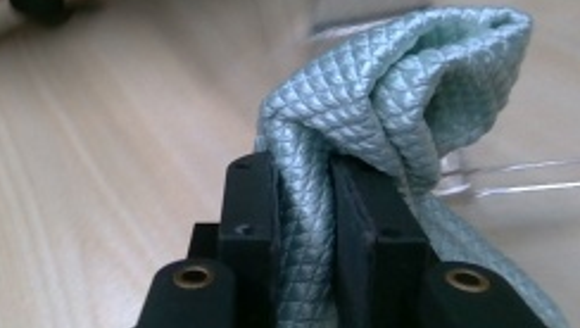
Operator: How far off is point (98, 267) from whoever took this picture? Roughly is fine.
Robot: approximately 6 in
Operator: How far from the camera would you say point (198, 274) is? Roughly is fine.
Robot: approximately 3 in
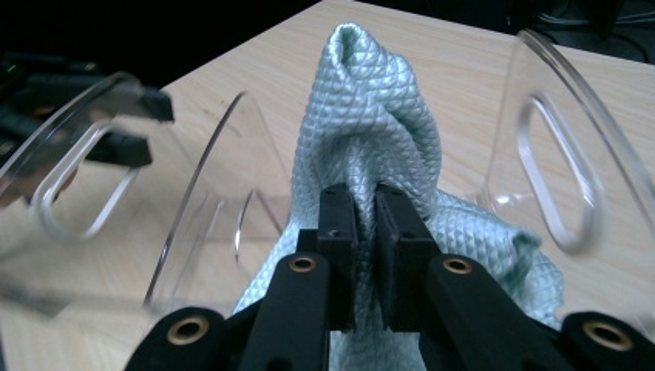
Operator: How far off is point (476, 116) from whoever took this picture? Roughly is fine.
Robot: approximately 13 in
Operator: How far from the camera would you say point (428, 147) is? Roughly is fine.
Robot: approximately 4 in
